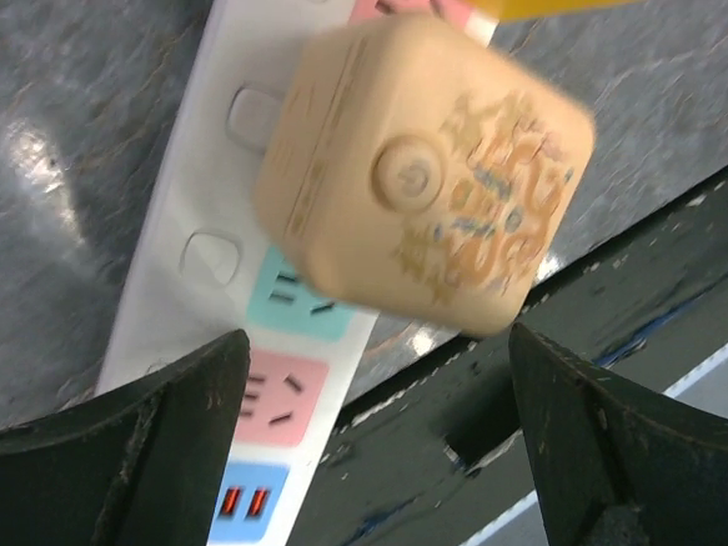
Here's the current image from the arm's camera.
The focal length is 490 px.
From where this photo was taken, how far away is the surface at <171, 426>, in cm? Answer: about 9.8 centimetres
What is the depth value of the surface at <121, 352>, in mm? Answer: about 142 millimetres
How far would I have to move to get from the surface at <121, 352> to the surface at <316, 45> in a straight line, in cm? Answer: about 10.0 centimetres
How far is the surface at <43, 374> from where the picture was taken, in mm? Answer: about 164 millimetres
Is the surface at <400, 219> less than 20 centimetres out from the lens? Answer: yep
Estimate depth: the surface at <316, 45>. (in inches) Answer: about 4.7 inches
